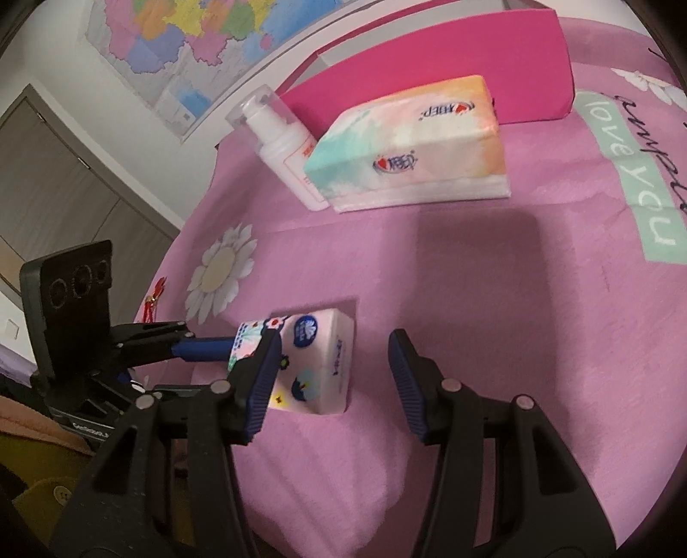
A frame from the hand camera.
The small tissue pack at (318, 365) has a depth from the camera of 4.5 inches.
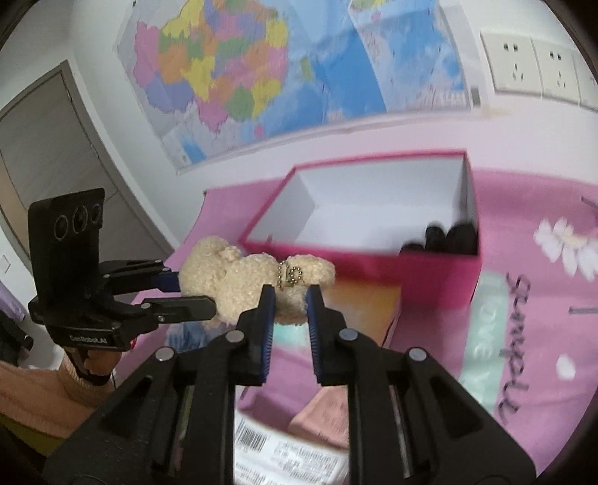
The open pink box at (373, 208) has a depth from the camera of 14.6 inches.
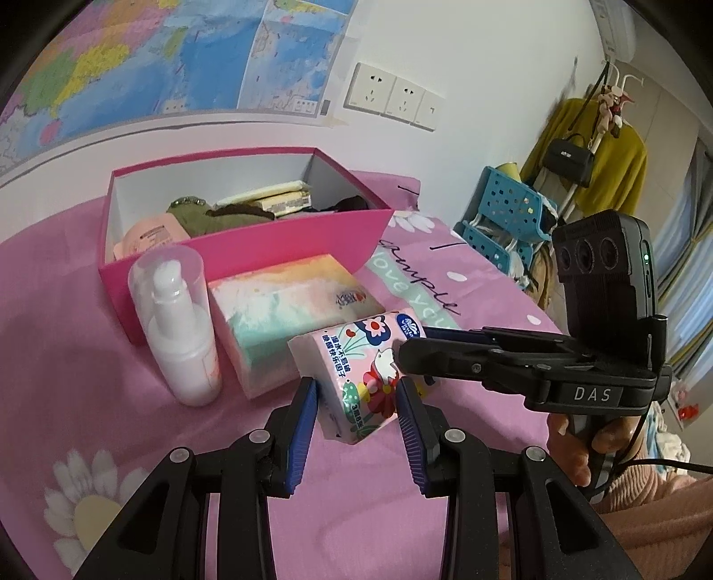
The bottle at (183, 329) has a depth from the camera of 5.0 inches.
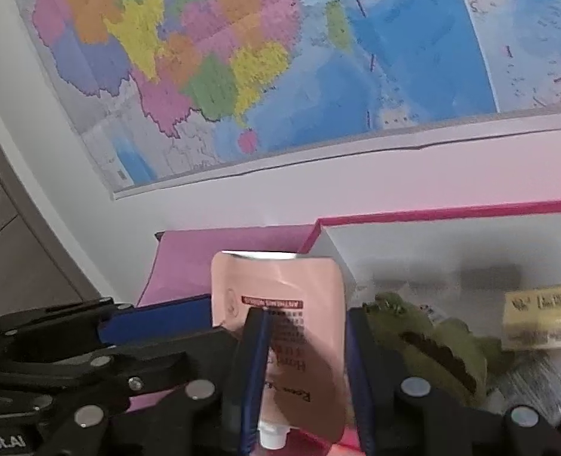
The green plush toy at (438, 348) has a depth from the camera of 8.0 inches.
